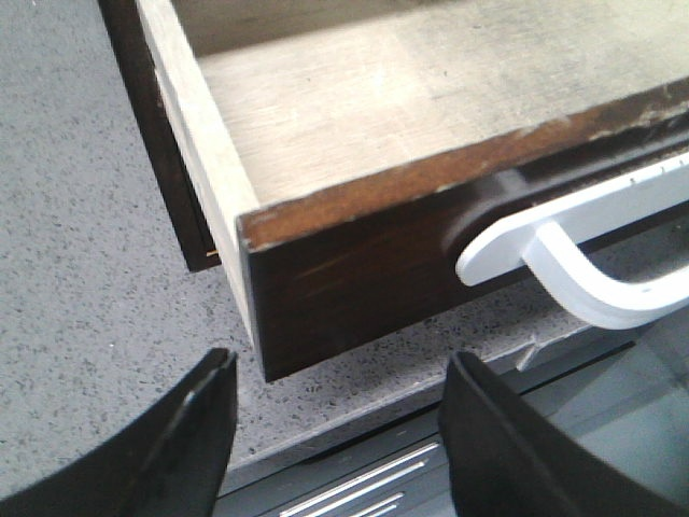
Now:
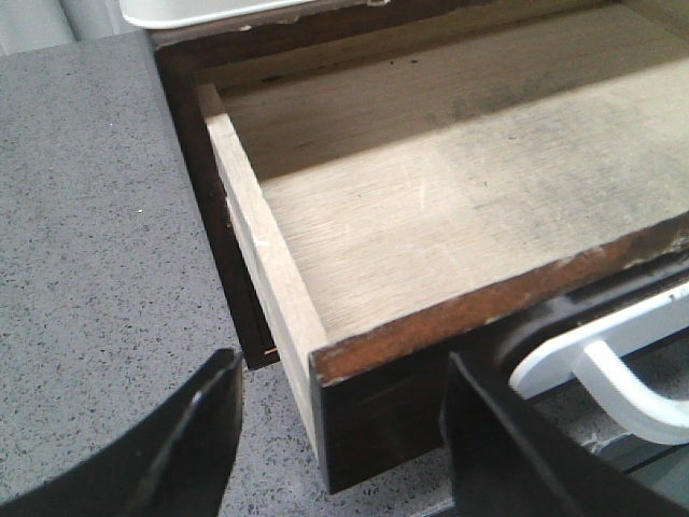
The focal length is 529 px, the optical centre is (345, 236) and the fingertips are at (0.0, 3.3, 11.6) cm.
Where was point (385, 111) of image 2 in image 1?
out of view
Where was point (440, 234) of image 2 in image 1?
[395, 124]
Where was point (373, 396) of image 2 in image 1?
[307, 269]
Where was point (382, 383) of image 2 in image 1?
[318, 254]
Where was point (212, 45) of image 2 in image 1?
out of view
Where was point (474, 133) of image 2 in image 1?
[436, 19]
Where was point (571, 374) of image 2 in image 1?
[520, 260]
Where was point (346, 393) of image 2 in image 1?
[278, 265]
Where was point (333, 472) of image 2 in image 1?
[267, 356]
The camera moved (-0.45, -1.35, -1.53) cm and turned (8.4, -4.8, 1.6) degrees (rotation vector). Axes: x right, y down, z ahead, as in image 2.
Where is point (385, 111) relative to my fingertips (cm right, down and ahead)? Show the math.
Match in image 1: out of view, so can't triangulate
Estimated depth: about 28.5 cm
Right of the camera = (x - centre x) * depth / focal length = (385 - 345) * 28.5 / 529 = 2.2 cm
Down from the camera = (y - centre y) * depth / focal length = (111 - 236) * 28.5 / 529 = -6.7 cm
Offset = (right, down, depth) - fingertips = (2.2, -6.7, 28.5) - (0.0, 3.3, 11.6) = (2.2, -10.0, 16.9) cm
Is that point where the fingertips would close? no
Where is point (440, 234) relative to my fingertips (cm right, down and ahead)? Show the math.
Match in image 1: (395, 124)
Lens distortion: small
Corrected for the turn = (395, 124) rotated by (-8.4, 4.8, -1.6) degrees = (437, 200)
Disparity in y = 200 - 234 = -34 px
Pixels from centre = 200 - 236 = -36 px
Depth = (focal length * move down - pixels from centre * move ahead) / disparity = (529 * (-1.35) - (-36) * (-1.53)) / (-34) = (-714.15 - 55.08) / (-34) = -769.23 / (-34) = 22.6 cm
Right of the camera = (x - centre x) * depth / focal length = (440 - 345) * 22.6 / 529 = 4.1 cm
Down from the camera = (y - centre y) * depth / focal length = (234 - 236) * 22.6 / 529 = -0.1 cm
Offset = (right, down, depth) - fingertips = (4.1, -0.1, 22.6) - (0.0, 3.3, 11.6) = (4.1, -3.4, 11.0) cm
Is that point where the fingertips would close? no
